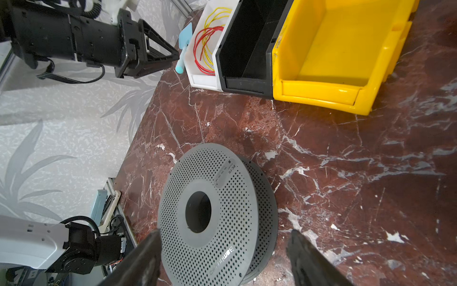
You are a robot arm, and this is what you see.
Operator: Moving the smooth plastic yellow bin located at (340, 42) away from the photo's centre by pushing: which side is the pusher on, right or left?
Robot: left
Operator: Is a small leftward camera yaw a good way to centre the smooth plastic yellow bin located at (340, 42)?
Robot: no
